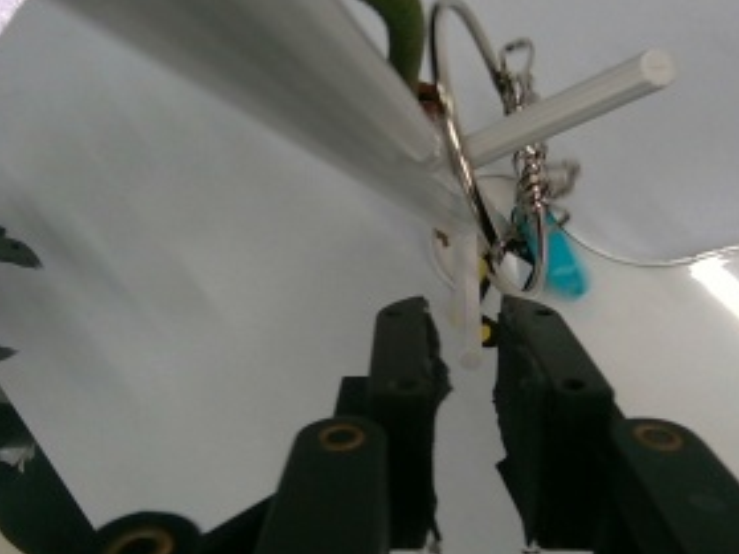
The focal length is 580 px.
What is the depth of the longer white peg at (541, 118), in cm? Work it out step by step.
True size ≈ 4.3 cm
Opposite edges: (468, 150), (672, 61)
Size in pixels = √((672 − 468)² + (150 − 61)²) = 223 px
Distance from the camera = focal length × true size ÷ size in pixels = 580 × 4.3 ÷ 223 = 11.2 cm
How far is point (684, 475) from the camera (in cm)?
6.2
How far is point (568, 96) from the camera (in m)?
0.111
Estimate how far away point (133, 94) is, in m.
0.328
